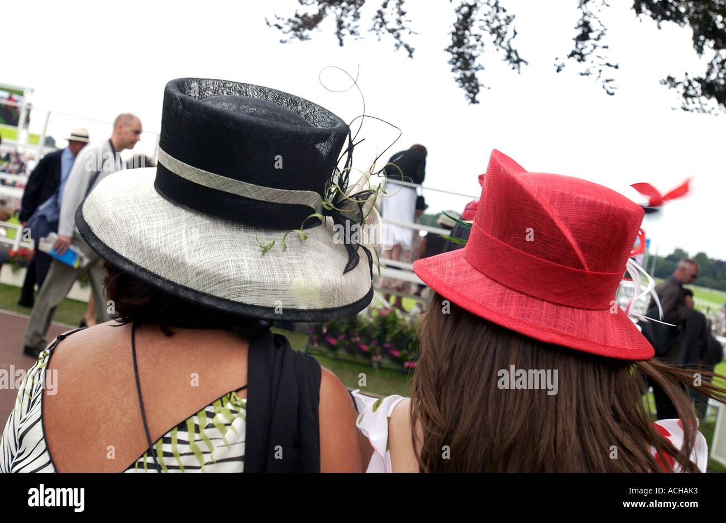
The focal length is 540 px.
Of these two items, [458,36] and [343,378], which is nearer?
[458,36]

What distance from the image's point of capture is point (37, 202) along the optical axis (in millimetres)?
5176

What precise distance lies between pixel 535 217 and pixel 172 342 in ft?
3.09

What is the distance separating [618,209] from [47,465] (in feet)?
4.86

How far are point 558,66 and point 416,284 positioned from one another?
3.69 meters

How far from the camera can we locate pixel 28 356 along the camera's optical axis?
4.65 metres

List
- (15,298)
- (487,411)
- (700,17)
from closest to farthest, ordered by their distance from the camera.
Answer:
1. (487,411)
2. (700,17)
3. (15,298)

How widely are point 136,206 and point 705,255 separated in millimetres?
5748

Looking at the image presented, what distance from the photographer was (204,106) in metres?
1.33

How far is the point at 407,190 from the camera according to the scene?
21.3 ft

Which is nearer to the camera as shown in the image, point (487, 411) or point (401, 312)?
point (487, 411)

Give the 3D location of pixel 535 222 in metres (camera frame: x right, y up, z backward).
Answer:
(0.40, 0.09, -1.25)

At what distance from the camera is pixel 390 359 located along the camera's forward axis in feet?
20.2

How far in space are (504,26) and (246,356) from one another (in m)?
3.42

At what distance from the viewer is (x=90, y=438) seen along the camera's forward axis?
4.23 feet

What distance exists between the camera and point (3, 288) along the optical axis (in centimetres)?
701

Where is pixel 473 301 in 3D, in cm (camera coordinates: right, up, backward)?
(26, -9, -129)

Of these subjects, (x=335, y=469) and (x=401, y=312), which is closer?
(x=335, y=469)

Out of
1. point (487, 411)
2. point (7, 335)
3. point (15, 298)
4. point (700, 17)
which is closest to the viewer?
point (487, 411)

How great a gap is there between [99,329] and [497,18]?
3.49 meters

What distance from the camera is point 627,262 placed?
1479 millimetres
